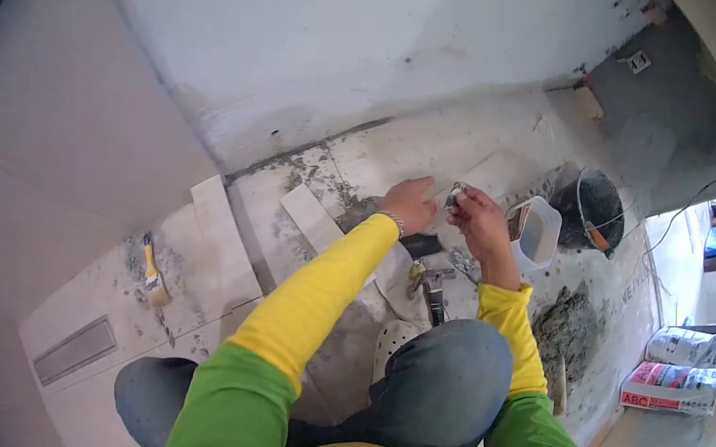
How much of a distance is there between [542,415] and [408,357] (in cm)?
20.0

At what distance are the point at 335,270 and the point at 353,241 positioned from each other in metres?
0.05

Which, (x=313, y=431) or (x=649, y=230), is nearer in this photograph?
(x=313, y=431)

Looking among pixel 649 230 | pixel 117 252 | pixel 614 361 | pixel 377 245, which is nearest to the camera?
pixel 377 245

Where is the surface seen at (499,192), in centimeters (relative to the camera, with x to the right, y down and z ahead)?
(40.8, -9.4, 77.1)

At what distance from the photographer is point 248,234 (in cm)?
66.1

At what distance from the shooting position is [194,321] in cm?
58.7

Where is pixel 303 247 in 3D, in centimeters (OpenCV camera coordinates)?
(-12.4, 5.4, 65.5)

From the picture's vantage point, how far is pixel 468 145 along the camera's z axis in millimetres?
798

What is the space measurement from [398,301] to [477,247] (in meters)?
0.29

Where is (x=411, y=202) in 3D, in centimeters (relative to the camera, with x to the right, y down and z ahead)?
(7.9, -3.2, 43.3)

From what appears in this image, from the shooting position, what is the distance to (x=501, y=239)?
39.6cm

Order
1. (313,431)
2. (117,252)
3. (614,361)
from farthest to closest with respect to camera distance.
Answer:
(614,361)
(117,252)
(313,431)

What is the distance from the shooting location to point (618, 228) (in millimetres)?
645

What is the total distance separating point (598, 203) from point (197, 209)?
1.12 m

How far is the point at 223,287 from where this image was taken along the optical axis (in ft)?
1.88

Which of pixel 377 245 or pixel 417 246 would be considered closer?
pixel 377 245

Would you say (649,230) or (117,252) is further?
(649,230)

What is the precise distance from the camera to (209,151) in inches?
20.22

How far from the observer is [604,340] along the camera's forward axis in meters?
0.71

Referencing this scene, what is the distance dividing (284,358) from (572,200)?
2.636 feet

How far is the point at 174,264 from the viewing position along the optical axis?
60.3 cm

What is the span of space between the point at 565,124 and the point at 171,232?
1.37 meters
